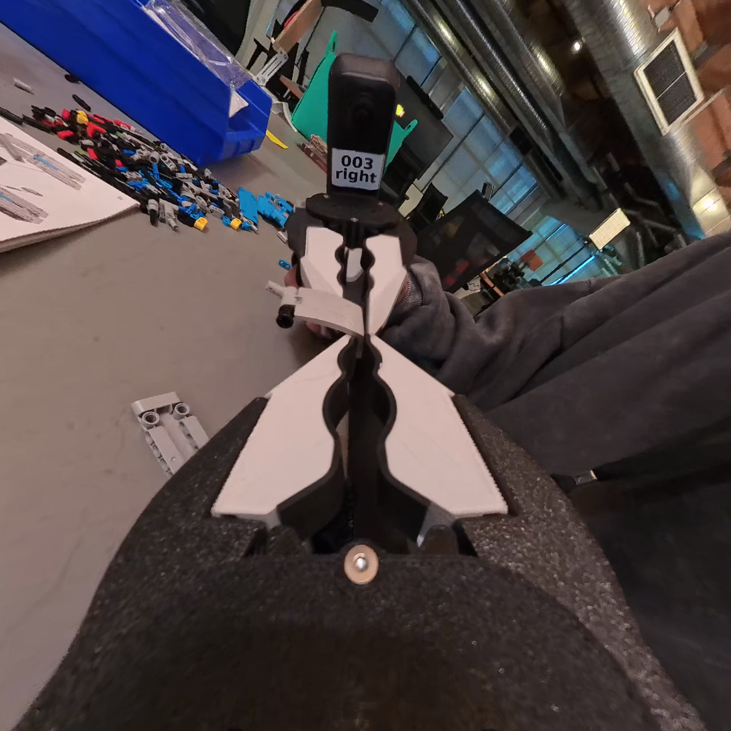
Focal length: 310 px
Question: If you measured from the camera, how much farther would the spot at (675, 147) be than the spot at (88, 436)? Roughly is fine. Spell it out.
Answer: Two hundred eighty-one centimetres

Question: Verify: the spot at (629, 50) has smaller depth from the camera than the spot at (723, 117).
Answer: Yes

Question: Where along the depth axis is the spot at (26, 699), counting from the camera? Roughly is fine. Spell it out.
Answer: Nine centimetres

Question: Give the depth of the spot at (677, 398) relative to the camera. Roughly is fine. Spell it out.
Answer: Twenty-three centimetres

